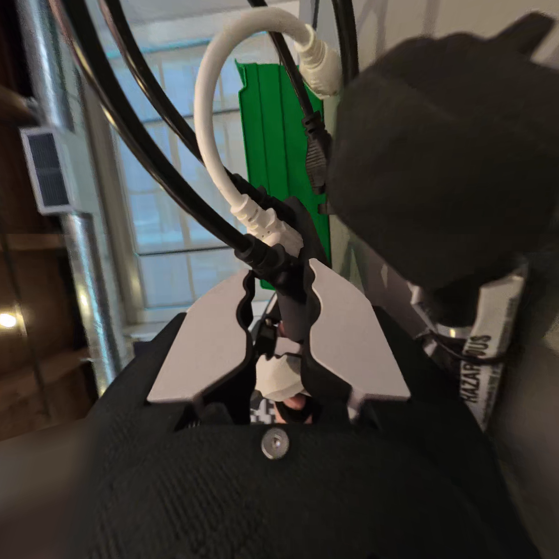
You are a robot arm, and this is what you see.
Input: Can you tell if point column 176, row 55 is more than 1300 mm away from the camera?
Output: yep
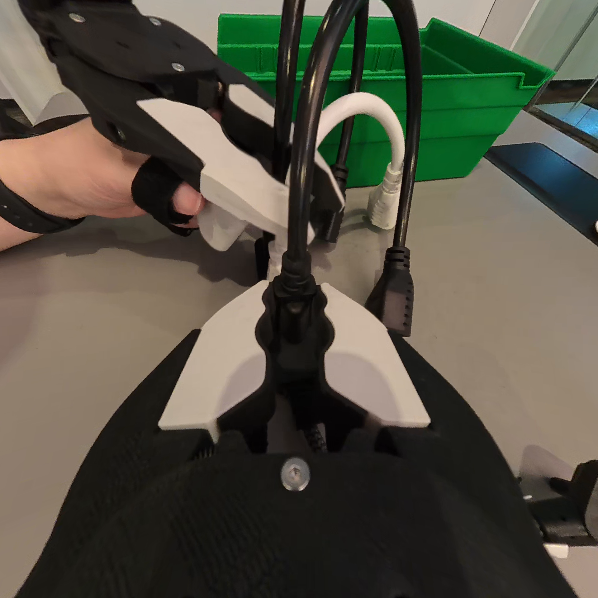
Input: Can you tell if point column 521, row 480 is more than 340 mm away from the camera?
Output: nope
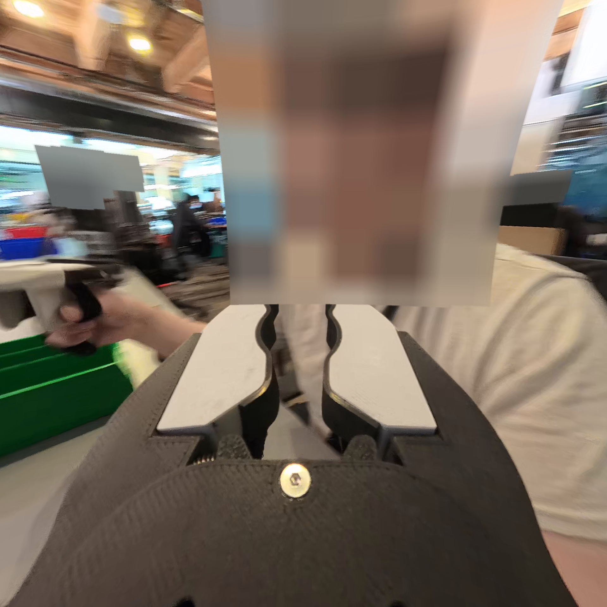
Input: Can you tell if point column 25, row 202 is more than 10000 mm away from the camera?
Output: nope
